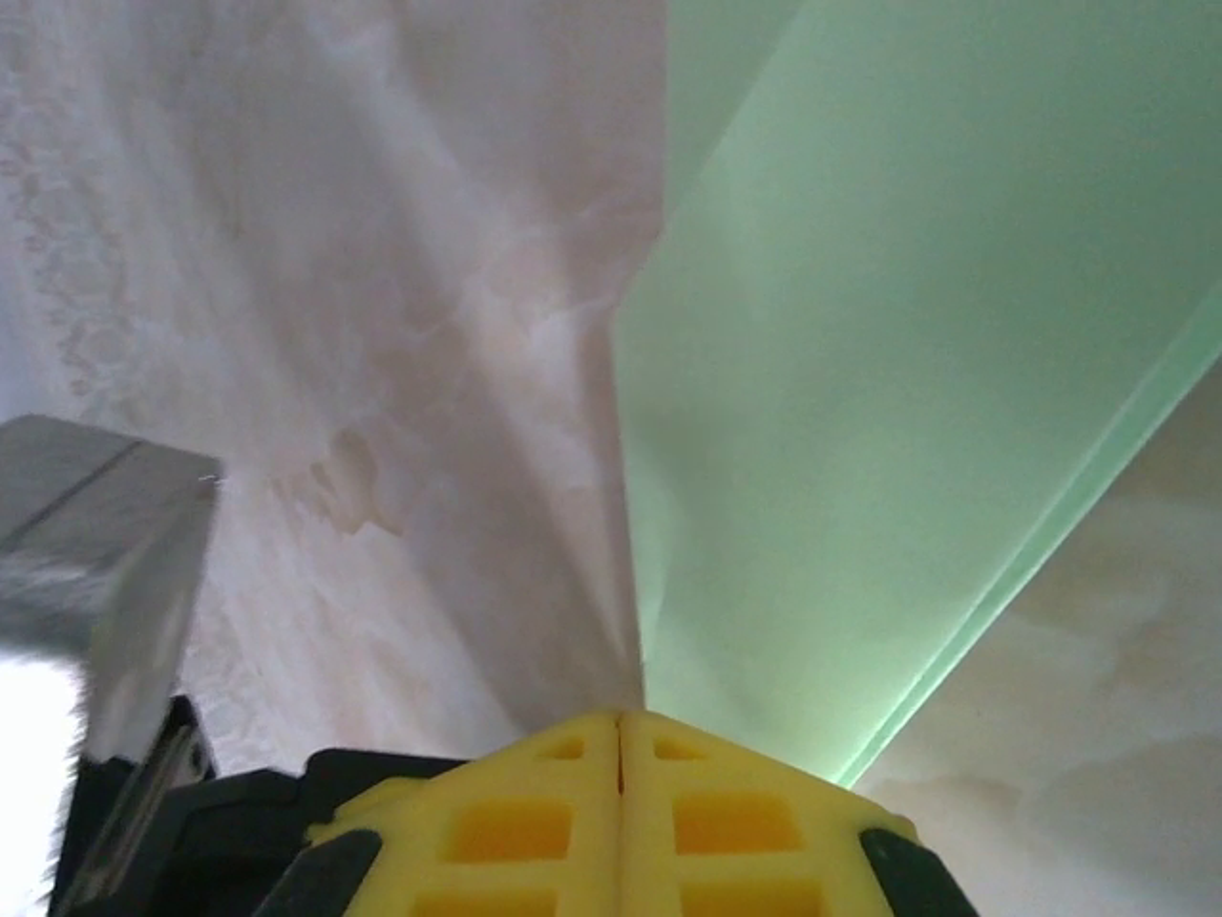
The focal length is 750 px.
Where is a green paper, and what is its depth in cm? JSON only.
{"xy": [919, 310], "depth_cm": 7.7}
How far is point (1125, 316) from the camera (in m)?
0.065
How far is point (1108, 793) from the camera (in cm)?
7.7
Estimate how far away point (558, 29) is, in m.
0.102
